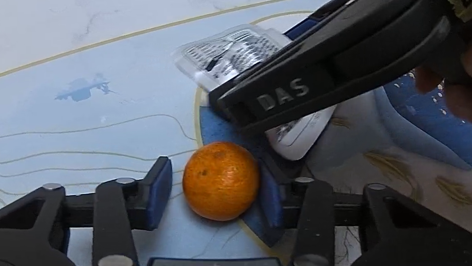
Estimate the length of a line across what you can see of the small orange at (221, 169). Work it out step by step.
Physical size ≈ 3.6 cm
Edge pixels: (221, 141), (221, 221)
Size in the image = 221 - 141 = 80 px
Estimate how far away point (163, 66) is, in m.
0.227
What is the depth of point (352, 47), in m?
0.084
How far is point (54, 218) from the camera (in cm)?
7.4
